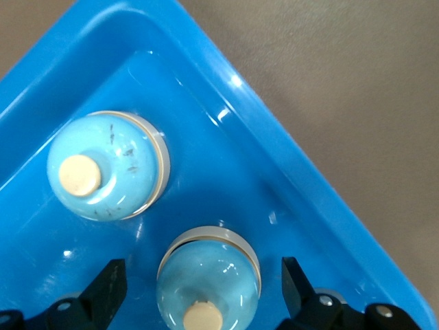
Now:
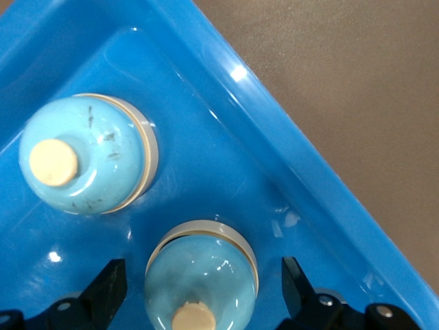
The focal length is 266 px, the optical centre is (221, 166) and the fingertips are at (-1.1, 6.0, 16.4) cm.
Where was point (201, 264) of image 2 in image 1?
[209, 267]
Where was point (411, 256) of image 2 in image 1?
[402, 260]
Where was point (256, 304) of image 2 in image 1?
[258, 303]
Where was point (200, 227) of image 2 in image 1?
[208, 233]
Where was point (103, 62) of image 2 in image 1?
[121, 81]
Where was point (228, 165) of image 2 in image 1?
[231, 173]
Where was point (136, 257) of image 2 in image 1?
[149, 259]
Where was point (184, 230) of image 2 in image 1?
[193, 236]
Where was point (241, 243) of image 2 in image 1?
[244, 246]
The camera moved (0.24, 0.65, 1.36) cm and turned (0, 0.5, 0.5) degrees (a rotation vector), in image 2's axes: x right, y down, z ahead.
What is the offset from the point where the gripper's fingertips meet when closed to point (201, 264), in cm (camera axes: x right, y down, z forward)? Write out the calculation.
Same point in image 1: (209, 267)
Lens distortion: small
Corrected for the turn = (209, 267) rotated by (0, -0.5, -0.5) degrees = (208, 267)
Parallax in x = 208 - 201 = 7 px, too small to triangulate
Depth by eye ≈ 12.5 cm
Right of the camera = (x - centre x) × depth / focal length = (201 - 221) × 12.5 / 266 = -0.9 cm
Down from the camera = (y - centre y) × depth / focal length = (264 - 166) × 12.5 / 266 = 4.6 cm
From the fingertips = (right, down, depth) - fingertips = (-0.9, 4.6, 12.5) - (-1.1, 6.0, 16.4) = (0.2, -1.4, -3.9) cm
Between the fingers? maybe
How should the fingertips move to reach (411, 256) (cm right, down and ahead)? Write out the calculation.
Same point in image 1: (402, 260)
Lens distortion: small
Corrected for the turn = (402, 260) rotated by (0, -0.5, -0.5) degrees = (399, 258)
Parallax in x = 399 - 411 = -12 px
Pixels from centre = 399 - 221 = 178 px
Depth = (focal length × move right - pixels from centre × move ahead) / parallax = (266 × 0.24 - 178 × 1.36) / (-12) = (63.84 - 242.08) / (-12) = -178.24 / (-12) = 14.9 cm
Right of the camera ≈ 10.9 cm
Down from the camera ≈ 5.1 cm
From the fingertips = (right, down, depth) - fingertips = (10.9, 5.1, 14.9) - (-1.1, 6.0, 16.4) = (12.0, -0.9, -1.5) cm
Between the fingers? no
